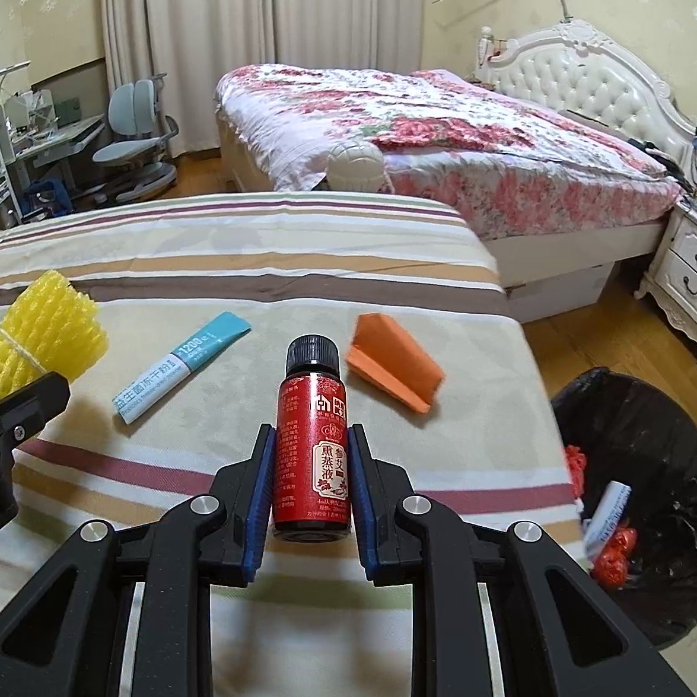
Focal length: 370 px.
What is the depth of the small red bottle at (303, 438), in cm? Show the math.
True span: about 2.2 cm
Opposite edges: (276, 438), (347, 438)
Span in pixels = 347 - 276 = 71 px
Depth = focal length * true span / span in pixels = 370 * 2.2 / 71 = 11.5 cm
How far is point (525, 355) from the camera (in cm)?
20.3
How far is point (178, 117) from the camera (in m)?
2.198
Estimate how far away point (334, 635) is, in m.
0.105
